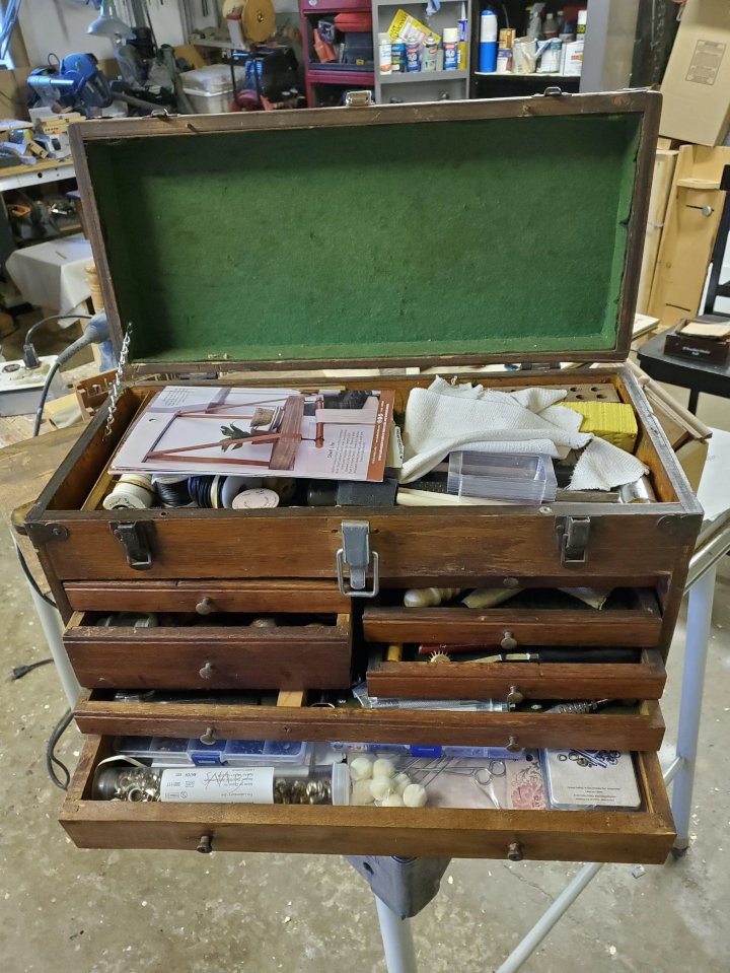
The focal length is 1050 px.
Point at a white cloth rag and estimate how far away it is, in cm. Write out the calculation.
Location: (507, 432)
Edges: (406, 414), (645, 467)
Apparent size = sqrt((645 - 406)^2 + (467 - 414)^2) = 245 px
Physical size ≈ 20.2 cm
Depth = focal length * physical size / apparent size = 1050 * 20.2 / 245 = 86.6 cm
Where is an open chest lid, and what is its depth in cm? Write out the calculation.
Location: (370, 233)
Edges: (94, 241), (646, 217)
Apparent size = sqrt((646 - 94)^2 + (241 - 217)^2) = 553 px
Physical size ≈ 48.7 cm
Depth = focal length * physical size / apparent size = 1050 * 48.7 / 553 = 92.5 cm
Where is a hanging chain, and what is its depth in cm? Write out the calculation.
Location: (118, 381)
Edges: (105, 438), (130, 324)
Apparent size = sqrt((130 - 105)^2 + (438 - 324)^2) = 117 px
Physical size ≈ 10.1 cm
Depth = focal length * physical size / apparent size = 1050 * 10.1 / 117 = 90.6 cm
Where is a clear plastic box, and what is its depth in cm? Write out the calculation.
Location: (213, 751)
Edges: (114, 747), (308, 755)
Apparent size = sqrt((308 - 114)^2 + (755 - 747)^2) = 194 px
Physical size ≈ 14.5 cm
Depth = focal length * physical size / apparent size = 1050 * 14.5 / 194 = 78.5 cm
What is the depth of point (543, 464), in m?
0.821
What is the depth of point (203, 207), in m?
0.930
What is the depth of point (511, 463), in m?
0.831
